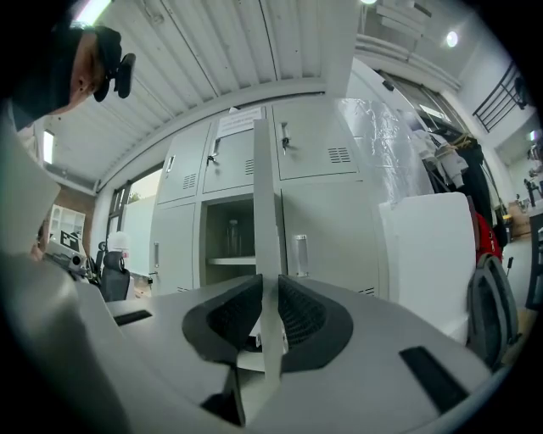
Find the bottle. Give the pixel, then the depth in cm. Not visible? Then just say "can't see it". column 231, row 238, 62.0 cm
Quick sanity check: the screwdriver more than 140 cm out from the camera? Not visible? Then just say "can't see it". can't see it
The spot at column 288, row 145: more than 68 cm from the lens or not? no
